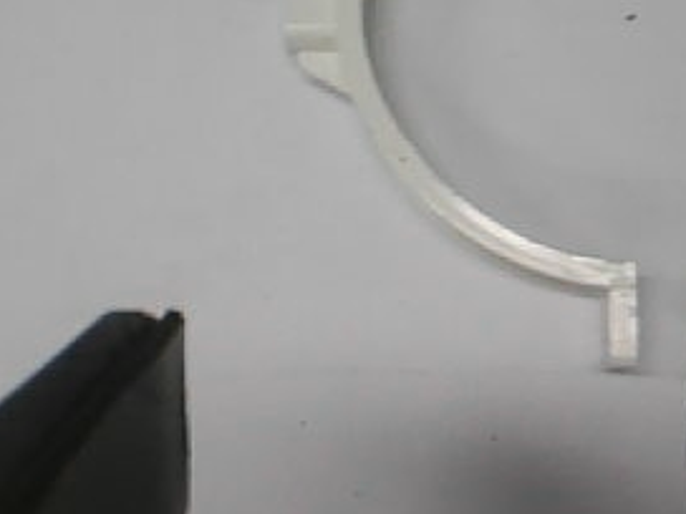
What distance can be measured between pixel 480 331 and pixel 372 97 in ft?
0.184

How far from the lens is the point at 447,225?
26.7 cm

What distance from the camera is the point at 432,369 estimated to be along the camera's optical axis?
0.263 metres

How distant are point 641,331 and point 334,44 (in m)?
0.092

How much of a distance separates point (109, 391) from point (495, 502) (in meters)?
0.168

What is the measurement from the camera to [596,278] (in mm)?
252

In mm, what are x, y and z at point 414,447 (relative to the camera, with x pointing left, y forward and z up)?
(-15, 262, -39)

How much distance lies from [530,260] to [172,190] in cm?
8.0

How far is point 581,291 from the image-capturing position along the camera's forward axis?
0.859ft

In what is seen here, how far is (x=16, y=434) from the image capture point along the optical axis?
95 millimetres

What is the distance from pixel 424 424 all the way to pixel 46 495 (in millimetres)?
178

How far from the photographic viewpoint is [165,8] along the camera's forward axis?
281mm

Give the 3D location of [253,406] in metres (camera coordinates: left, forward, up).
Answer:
(0.018, 0.266, -0.031)

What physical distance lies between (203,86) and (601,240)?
0.094m

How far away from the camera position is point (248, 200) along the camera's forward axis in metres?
0.272

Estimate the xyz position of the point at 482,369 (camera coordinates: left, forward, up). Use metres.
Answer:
(-0.029, 0.262, -0.023)

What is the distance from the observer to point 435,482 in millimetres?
260

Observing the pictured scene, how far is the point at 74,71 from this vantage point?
0.281m
